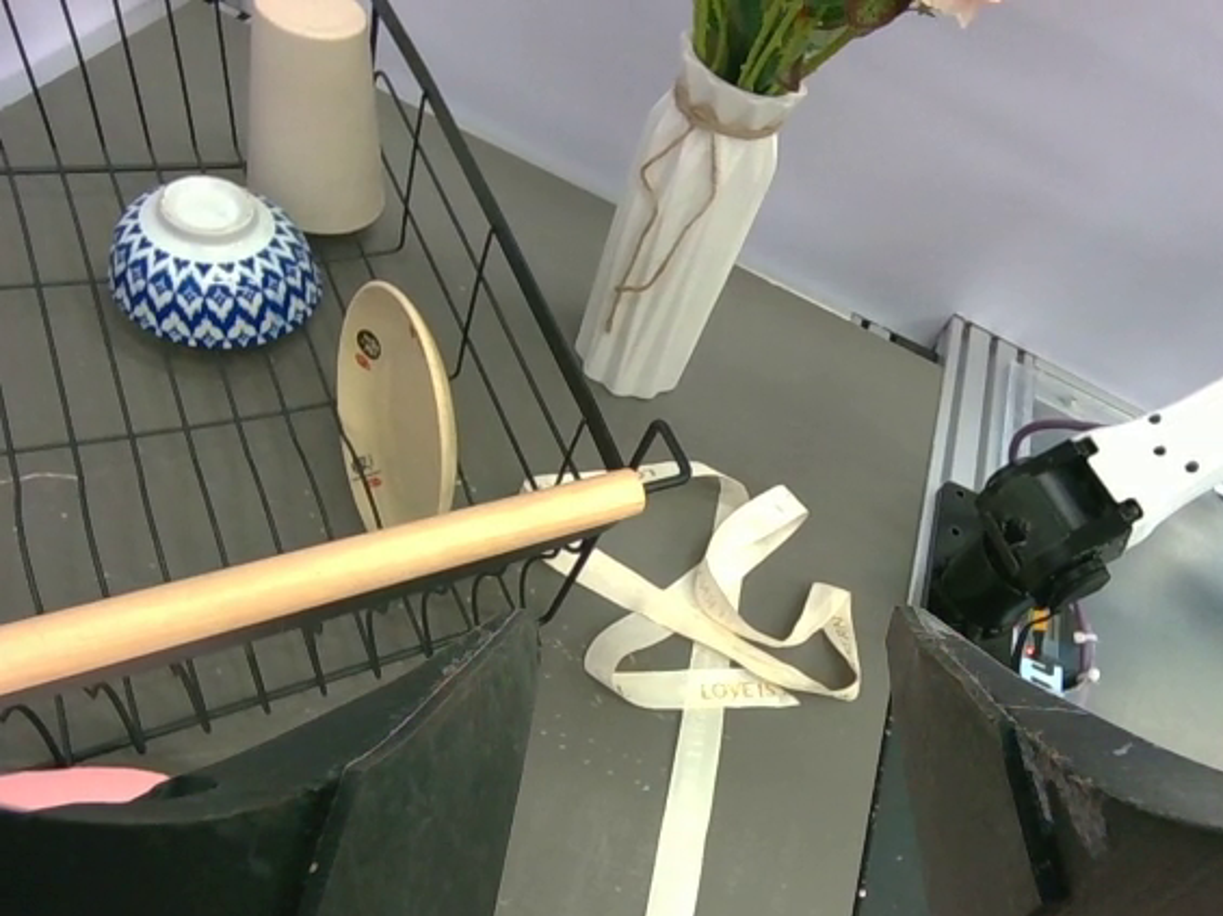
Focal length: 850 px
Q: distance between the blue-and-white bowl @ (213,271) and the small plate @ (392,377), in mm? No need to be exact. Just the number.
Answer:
124
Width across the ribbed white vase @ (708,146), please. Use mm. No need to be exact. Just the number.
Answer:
76
